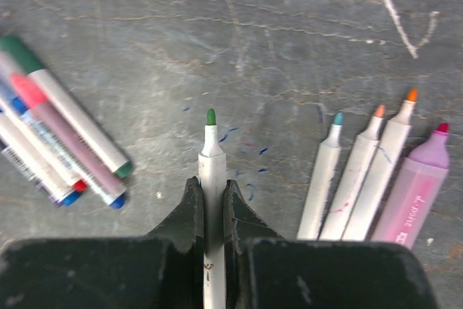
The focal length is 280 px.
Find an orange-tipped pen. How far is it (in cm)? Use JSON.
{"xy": [380, 109], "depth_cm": 16.9}
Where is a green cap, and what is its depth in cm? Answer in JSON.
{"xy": [10, 44], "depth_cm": 18.9}
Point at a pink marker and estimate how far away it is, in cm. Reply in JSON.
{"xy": [422, 173], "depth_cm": 16.6}
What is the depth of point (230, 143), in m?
0.191
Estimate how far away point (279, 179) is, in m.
0.192
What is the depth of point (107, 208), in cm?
21.8
